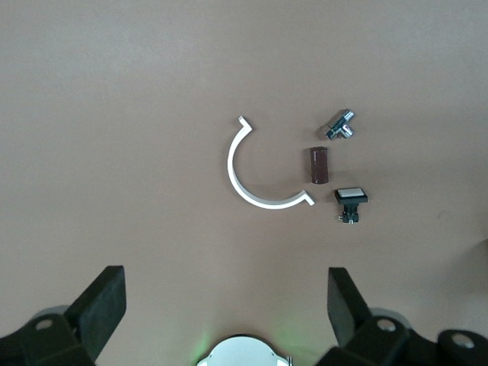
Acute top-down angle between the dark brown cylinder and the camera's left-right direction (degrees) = 84
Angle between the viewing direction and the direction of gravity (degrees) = 17
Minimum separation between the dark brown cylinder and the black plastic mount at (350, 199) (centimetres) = 2.9
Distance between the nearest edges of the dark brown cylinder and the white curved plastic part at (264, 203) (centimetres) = 2.0
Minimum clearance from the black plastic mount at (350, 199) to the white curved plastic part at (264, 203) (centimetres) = 4.0
